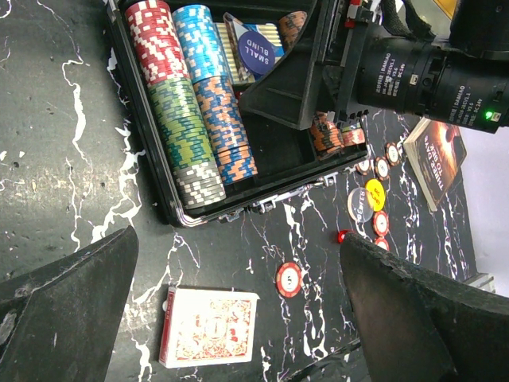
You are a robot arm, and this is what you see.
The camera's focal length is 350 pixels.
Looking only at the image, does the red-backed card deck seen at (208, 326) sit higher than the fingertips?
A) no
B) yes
A)
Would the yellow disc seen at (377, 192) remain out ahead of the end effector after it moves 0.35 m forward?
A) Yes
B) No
B)
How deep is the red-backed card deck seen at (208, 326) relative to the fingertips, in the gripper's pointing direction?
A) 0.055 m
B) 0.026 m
B)
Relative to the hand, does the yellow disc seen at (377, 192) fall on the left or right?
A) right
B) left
A)
